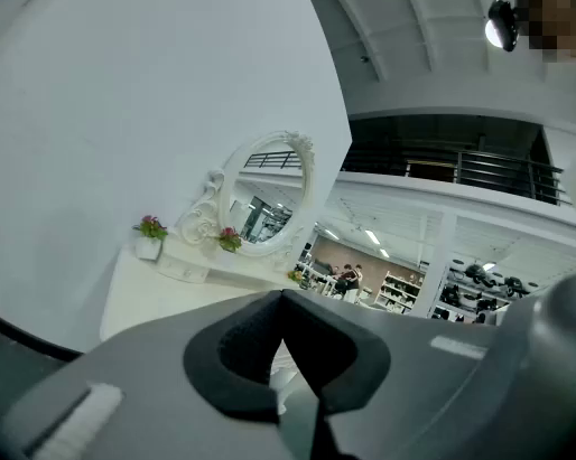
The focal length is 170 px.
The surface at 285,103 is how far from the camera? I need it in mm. ~711 mm
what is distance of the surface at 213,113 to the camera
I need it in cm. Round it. ~52 cm
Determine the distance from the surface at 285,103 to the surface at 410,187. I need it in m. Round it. ~2.69 m
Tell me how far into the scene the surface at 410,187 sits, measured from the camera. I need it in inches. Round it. ~95 in
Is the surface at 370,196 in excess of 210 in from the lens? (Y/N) N
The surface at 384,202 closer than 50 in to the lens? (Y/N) N
